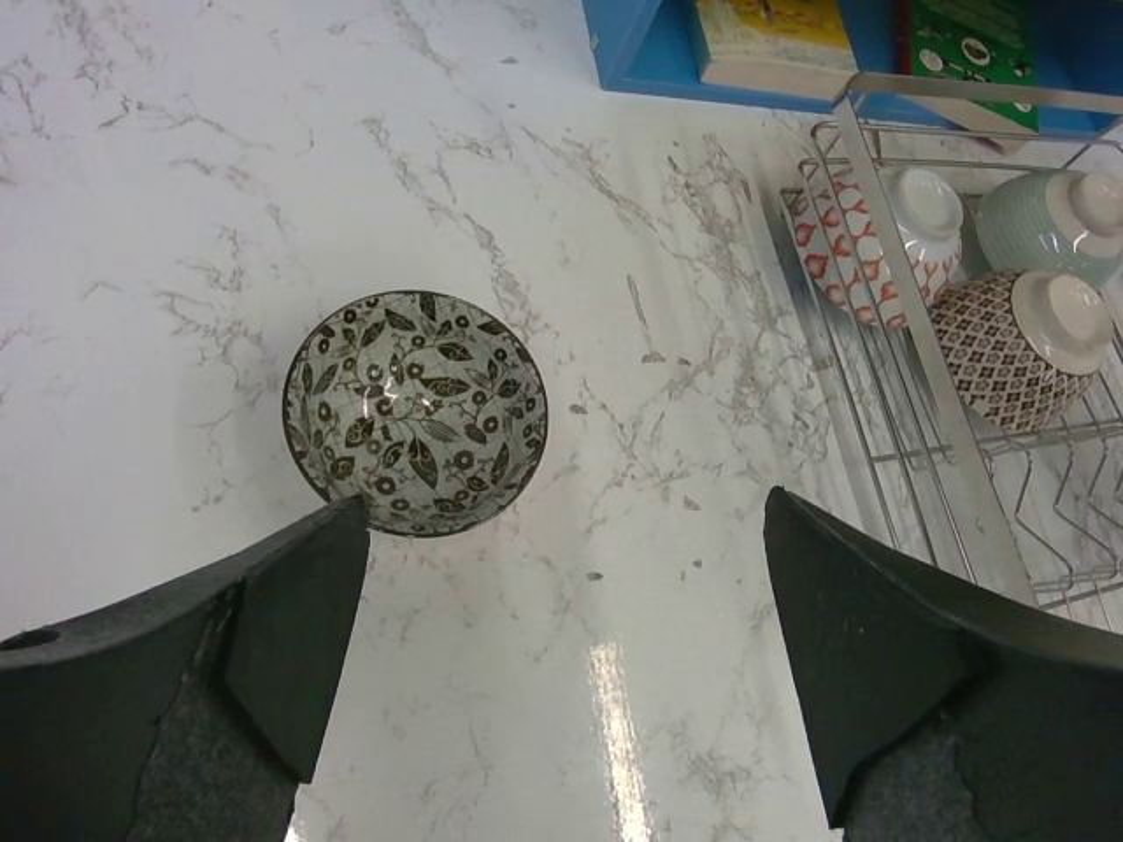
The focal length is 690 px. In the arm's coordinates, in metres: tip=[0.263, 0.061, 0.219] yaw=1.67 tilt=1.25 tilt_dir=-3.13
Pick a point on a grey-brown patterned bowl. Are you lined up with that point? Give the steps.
Grey-brown patterned bowl: at (414, 399)
Where the gripper would land if lowered vertically: (458, 606)
Offset right in the image ≈ -0.030 m
Offset up in the image ≈ 0.101 m
Image right, in the arm's axes = (cos(yaw), sin(yaw)) = (cos(1.67), sin(1.67)) = (-0.099, 0.995)
Image up, in the arm's axes = (-sin(yaw), cos(yaw)) = (-0.995, -0.099)
Move = offset right × image right + offset up × image up = -0.030 × (-0.099, 0.995) + 0.101 × (-0.995, -0.099) = (-0.098, -0.040) m
New position = tip + move = (0.263, 0.061) + (-0.098, -0.040) = (0.165, 0.021) m
Distance to move = √((-0.098)² + (-0.040)²) = 0.106 m
Lined up (within 0.02 m)? 0.106 ≥ 0.02, so no
